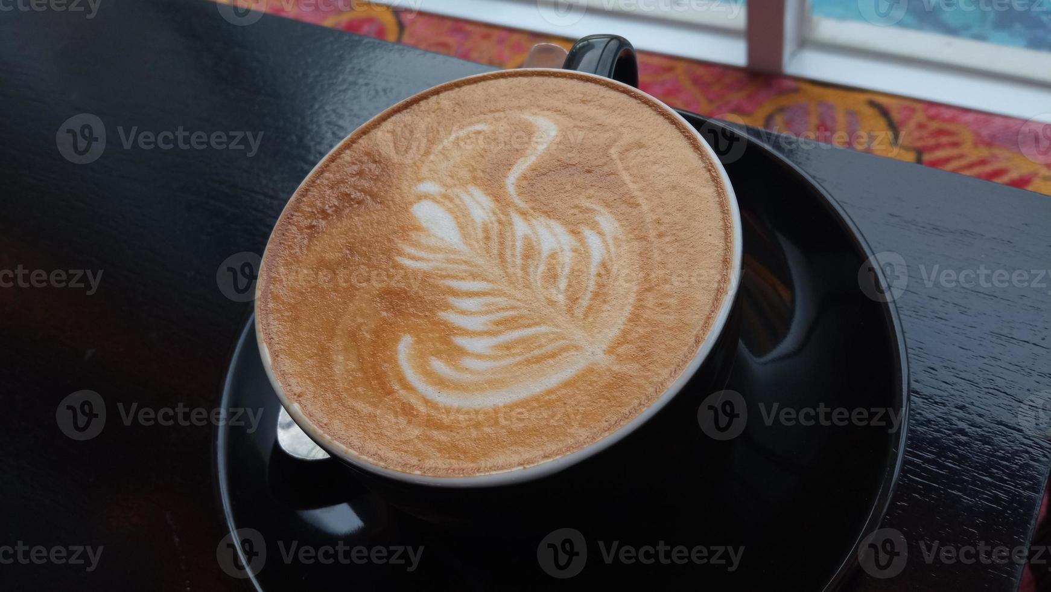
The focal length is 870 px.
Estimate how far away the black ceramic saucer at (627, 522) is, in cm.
19.5
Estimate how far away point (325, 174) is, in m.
0.16
